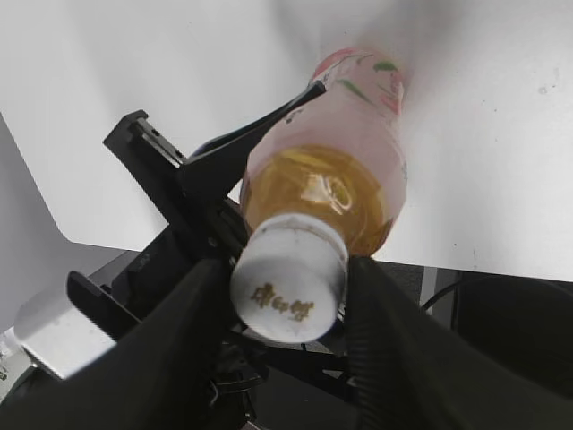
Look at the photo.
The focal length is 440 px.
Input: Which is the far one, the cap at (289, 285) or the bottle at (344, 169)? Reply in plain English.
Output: Of the cap at (289, 285) and the bottle at (344, 169), the one sitting further away is the bottle.
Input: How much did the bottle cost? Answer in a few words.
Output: Can't tell from the photo.
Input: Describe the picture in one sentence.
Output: A bottle with a white cap, a pinkish label and amber-colored contents is seen close up beside black gripper parts, with a white surface behind it.
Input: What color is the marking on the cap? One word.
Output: Brown
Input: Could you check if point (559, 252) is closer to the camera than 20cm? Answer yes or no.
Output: no
